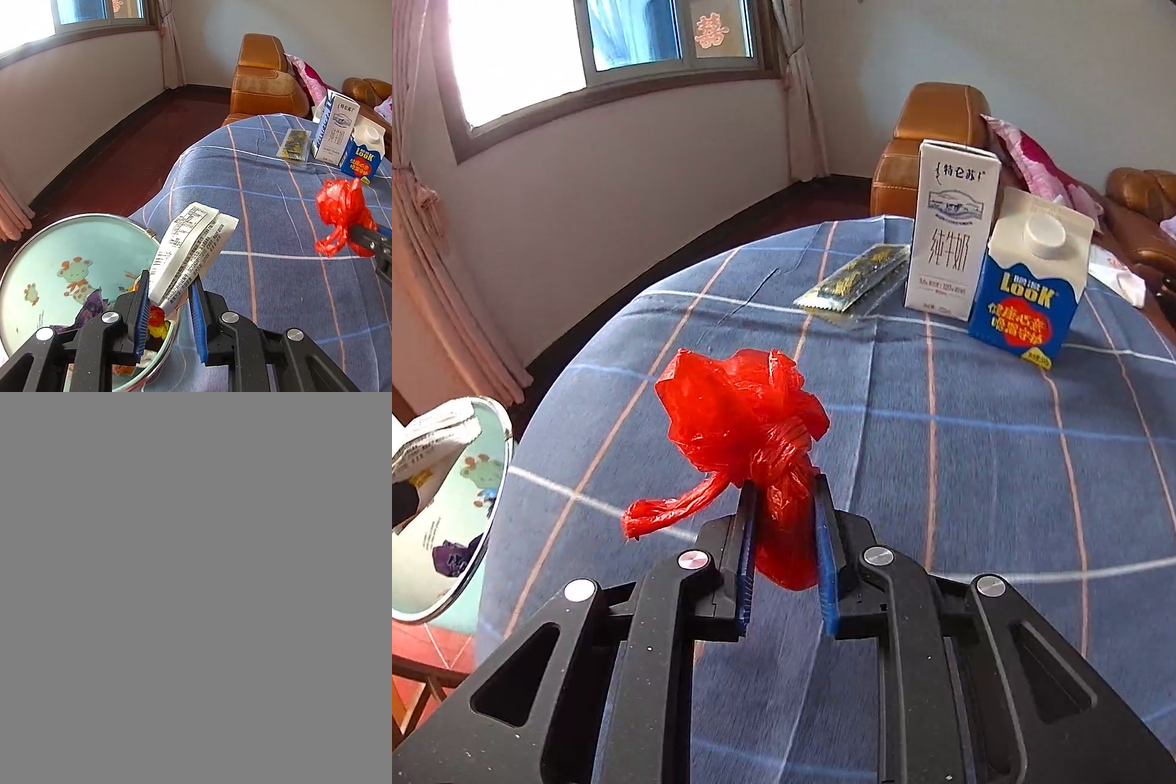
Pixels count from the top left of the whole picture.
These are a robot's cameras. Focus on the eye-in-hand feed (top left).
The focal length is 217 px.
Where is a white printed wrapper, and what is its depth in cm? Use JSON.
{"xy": [192, 249], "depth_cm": 11.6}
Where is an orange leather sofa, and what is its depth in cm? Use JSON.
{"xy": [264, 80], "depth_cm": 85.5}
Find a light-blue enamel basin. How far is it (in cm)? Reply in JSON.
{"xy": [57, 253], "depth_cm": 27.7}
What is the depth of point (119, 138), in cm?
164.3
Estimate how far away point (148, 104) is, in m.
1.905
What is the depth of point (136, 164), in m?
1.387
